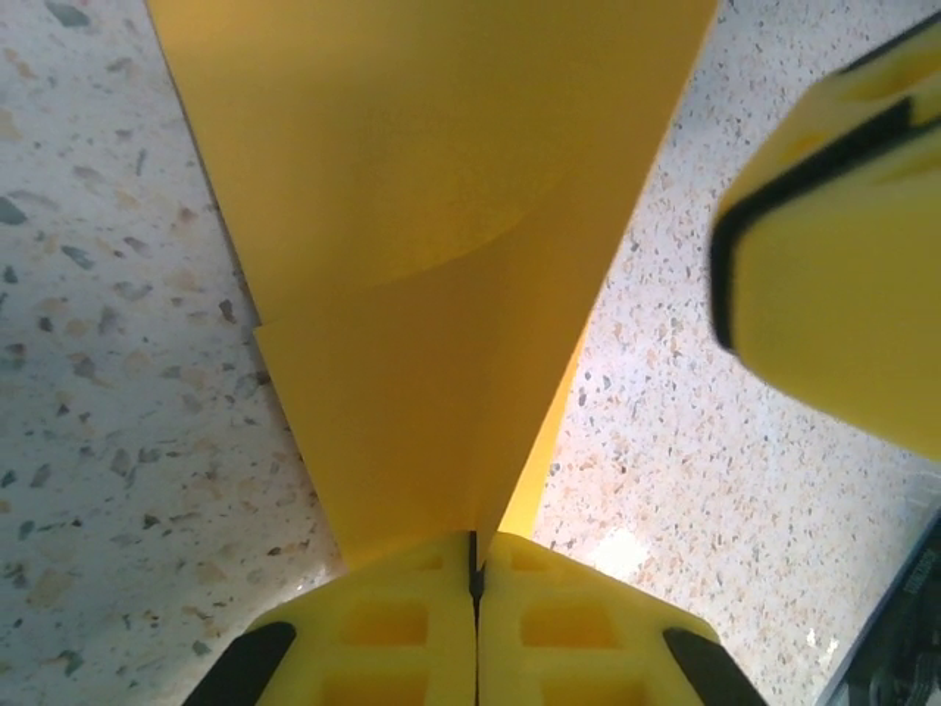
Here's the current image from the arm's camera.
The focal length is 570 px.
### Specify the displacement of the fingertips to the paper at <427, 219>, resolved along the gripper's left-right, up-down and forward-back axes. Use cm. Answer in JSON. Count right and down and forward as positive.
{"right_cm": -1.0, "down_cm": -4.7, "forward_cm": 3.5}

